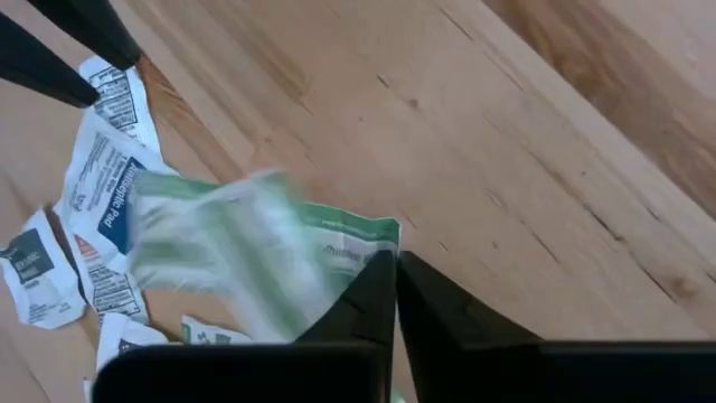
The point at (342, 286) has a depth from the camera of 113 mm.
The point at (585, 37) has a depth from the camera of 84 mm.
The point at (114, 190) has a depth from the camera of 140 mm.
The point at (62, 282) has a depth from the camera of 160 mm.
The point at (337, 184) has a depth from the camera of 111 mm.
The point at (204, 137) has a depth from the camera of 126 mm.
